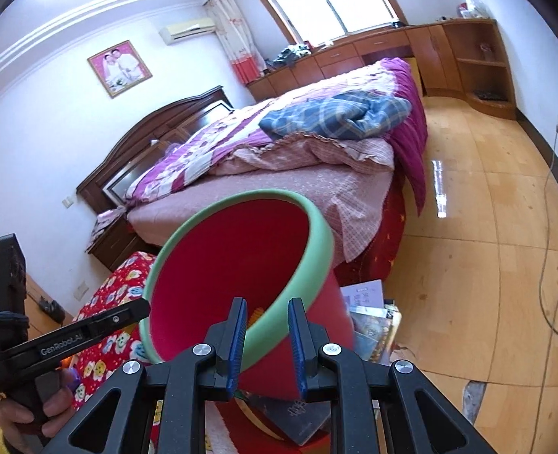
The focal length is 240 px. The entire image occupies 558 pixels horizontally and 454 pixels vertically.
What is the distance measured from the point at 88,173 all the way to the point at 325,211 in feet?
7.352

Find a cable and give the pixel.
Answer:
[541,282]

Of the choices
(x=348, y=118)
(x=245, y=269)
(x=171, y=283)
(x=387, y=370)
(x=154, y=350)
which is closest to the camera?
(x=387, y=370)

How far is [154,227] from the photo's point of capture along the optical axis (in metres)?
1.241

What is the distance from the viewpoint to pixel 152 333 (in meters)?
0.221

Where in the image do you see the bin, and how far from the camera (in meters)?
[236,272], 0.360 meters

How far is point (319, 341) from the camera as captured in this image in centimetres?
8.2

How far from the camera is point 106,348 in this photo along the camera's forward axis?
0.242m

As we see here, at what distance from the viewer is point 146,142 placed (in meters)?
2.014

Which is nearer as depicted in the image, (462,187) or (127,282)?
(127,282)

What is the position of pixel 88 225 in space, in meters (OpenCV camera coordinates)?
(-1.737, -0.045, 1.647)

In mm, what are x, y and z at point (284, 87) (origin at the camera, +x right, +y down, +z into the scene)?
(87, -1865, 2755)

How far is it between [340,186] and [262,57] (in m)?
3.371

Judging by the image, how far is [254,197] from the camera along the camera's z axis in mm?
308

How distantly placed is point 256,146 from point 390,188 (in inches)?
16.75

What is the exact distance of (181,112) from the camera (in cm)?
228.5

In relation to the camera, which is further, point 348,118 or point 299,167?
point 299,167

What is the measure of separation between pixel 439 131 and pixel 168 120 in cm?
253.0

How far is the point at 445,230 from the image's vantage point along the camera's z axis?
2.493 ft
